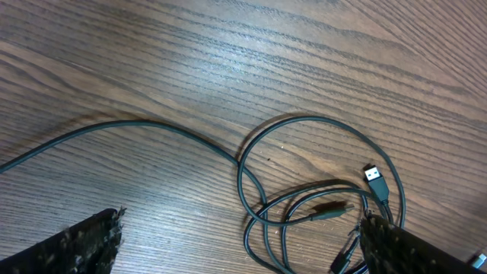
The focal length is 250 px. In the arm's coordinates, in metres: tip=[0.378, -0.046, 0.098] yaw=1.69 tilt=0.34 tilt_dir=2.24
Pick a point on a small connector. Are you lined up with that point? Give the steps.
Small connector: at (374, 178)
Spot straight below the gripper: (204, 145)
Offset right in the picture ≈ 0.167 m
Offset up in the picture ≈ -0.049 m
Picture right, in the arm's axes = (cos(yaw), sin(yaw)) = (cos(1.69), sin(1.69)) = (-0.119, 0.993)
Picture up, in the arm's axes = (-sin(yaw), cos(yaw)) = (-0.993, -0.119)
Move = offset right × picture right + offset up × picture up = 0.167 × (-0.119, 0.993) + (-0.049) × (-0.993, -0.119) = (0.029, 0.172) m
Goal = tip + move = (0.378, -0.046) + (0.029, 0.172) = (0.407, 0.126) m
Length of the move = √(0.029² + 0.172²) = 0.174 m
Lined up (within 0.02 m)? 0.174 ≥ 0.02, so no
